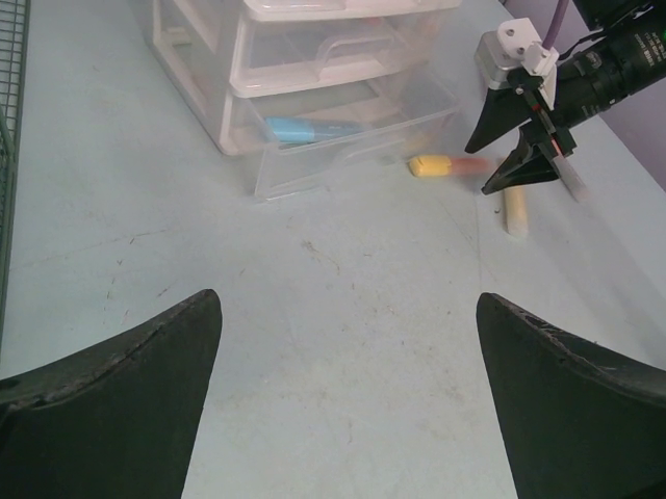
| range to point (223,204) | 38.1 centimeters |
| the blue pen near (309,129) observed depth | 42.2 centimeters |
| viewer distance to point (334,252) | 39.4 centimeters |
| farther from lens, point (568,204) or point (476,274) | point (568,204) |
| point (637,109) distance from viewpoint | 71.1 centimeters |
